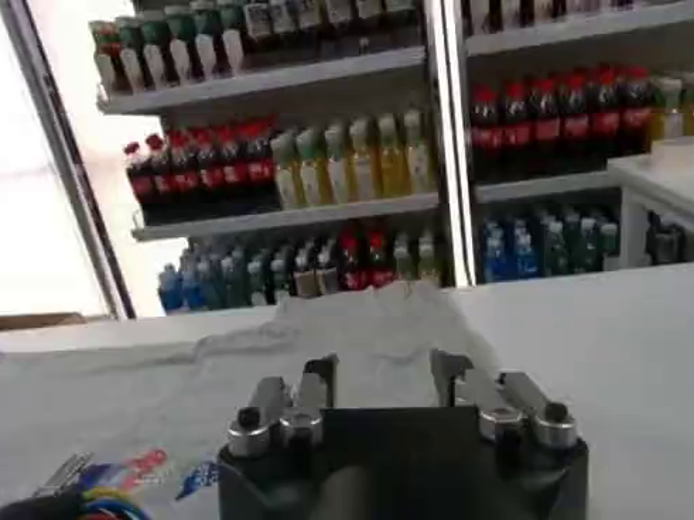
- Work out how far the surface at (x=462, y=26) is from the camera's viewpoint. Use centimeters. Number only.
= 108.0
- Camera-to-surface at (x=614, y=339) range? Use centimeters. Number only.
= 36.5
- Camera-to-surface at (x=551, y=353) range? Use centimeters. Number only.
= 36.3
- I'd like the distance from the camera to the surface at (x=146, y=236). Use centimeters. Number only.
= 140.3
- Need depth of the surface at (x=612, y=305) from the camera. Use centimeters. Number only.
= 41.5
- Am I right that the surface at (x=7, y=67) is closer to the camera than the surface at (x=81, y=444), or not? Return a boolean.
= false
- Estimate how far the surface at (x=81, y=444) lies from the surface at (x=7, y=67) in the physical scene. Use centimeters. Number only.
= 220.0
